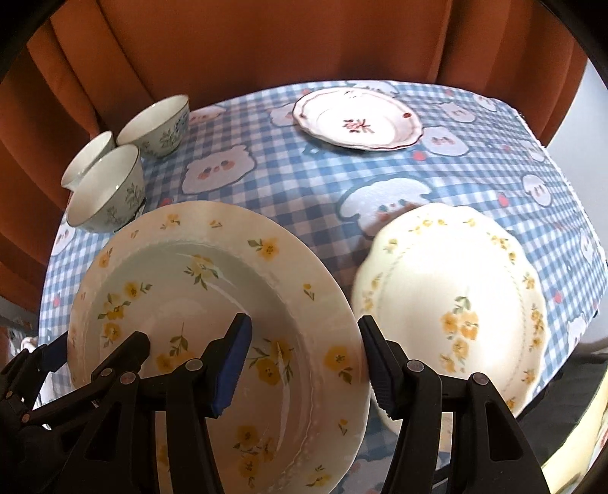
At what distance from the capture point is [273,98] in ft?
1.121

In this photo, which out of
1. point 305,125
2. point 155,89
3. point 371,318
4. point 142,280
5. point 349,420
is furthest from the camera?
point 155,89

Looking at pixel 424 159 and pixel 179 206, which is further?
pixel 424 159

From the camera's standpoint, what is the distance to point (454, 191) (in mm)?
234

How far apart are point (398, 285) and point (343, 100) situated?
29.3cm

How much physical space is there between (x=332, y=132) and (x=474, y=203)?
20.5 centimetres

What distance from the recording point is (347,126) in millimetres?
281

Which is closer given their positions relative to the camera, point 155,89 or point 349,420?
point 349,420

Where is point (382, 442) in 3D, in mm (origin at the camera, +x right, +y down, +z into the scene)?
(63, 144, 136)

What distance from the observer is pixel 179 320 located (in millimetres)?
124

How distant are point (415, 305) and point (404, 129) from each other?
0.234m

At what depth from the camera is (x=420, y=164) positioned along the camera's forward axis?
0.835ft

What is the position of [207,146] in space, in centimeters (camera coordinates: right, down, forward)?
(-13.7, -16.5, 29.1)

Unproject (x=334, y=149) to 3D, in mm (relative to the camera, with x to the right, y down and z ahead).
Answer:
(40, -140, 269)

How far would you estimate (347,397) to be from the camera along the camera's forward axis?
0.083 m

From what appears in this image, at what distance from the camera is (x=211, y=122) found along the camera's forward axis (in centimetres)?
31.8

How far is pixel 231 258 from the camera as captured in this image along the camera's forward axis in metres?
0.110

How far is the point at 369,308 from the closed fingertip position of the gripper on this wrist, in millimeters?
54

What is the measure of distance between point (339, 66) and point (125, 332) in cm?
51.4

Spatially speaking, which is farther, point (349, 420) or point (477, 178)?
point (477, 178)

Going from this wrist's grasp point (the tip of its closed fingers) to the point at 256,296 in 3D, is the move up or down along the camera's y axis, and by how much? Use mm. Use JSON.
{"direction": "up", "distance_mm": 19}

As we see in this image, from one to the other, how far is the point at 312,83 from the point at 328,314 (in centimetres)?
43.7

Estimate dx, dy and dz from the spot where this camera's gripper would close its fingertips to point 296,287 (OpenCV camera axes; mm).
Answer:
(-3, -25, -28)

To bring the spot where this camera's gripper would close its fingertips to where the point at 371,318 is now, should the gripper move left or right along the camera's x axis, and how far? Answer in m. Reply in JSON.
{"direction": "right", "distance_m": 0.031}

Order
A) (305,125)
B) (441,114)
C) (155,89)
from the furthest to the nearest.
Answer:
1. (441,114)
2. (155,89)
3. (305,125)

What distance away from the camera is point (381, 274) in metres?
0.170

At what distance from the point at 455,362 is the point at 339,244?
0.489ft
